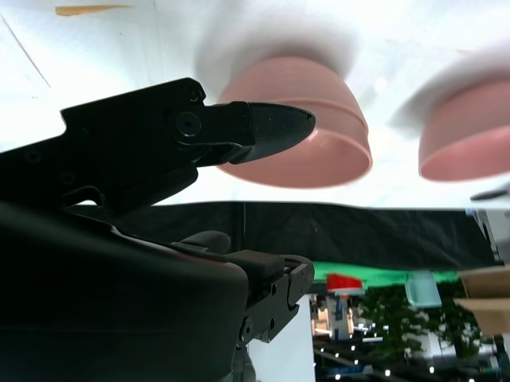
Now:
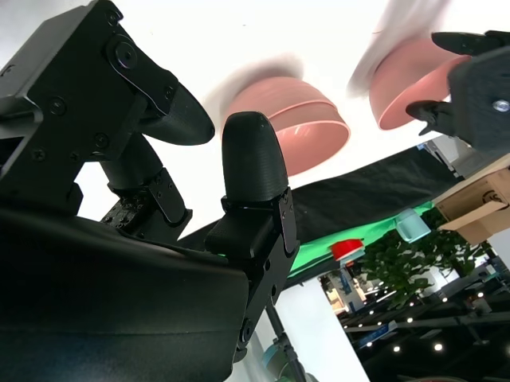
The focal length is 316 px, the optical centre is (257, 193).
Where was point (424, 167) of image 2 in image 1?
[463, 234]
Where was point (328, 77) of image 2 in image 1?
[380, 88]
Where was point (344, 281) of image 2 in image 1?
[339, 306]
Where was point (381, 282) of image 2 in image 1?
[373, 324]
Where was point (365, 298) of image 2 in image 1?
[352, 332]
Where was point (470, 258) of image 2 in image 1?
[476, 342]
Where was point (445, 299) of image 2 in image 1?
[431, 369]
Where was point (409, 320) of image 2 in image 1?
[387, 372]
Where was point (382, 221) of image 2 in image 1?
[392, 271]
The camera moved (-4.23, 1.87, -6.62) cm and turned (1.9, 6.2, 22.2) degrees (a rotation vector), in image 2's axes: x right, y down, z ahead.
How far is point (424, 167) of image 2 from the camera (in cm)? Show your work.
In image 1: (463, 234)
Lens distortion: small
Corrected for the turn = (463, 234) rotated by (-1.9, -6.2, -22.2) degrees = (420, 172)
Disparity in y = 172 - 167 = 5 px, too small to triangulate
Depth ≈ 99.2 cm
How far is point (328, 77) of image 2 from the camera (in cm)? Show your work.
In image 1: (380, 88)
Lens distortion: small
Corrected for the turn = (380, 88) rotated by (-1.9, -6.2, -22.2) degrees = (297, 71)
Disparity in x = 297 - 328 = -31 px
Pixels from centre = 297 - 257 = 40 px
Depth = (focal length * move right - pixels from centre * move ahead) / disparity = (316 * (-4.23) - 40 * (-6.62)) / (-31) = (-1336.68 - (-264.8)) / (-31) = -1071.88 / (-31) = 34.6 cm
